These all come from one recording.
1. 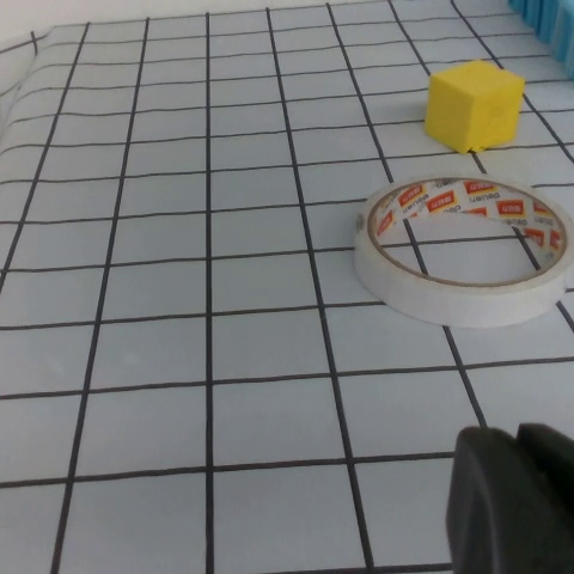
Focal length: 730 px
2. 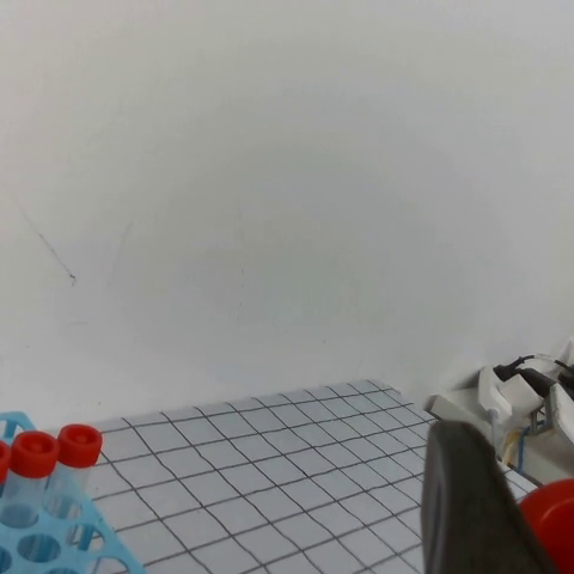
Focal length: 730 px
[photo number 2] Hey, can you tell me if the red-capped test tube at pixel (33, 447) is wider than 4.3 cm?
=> No
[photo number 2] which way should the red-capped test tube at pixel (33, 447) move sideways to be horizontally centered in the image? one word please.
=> right
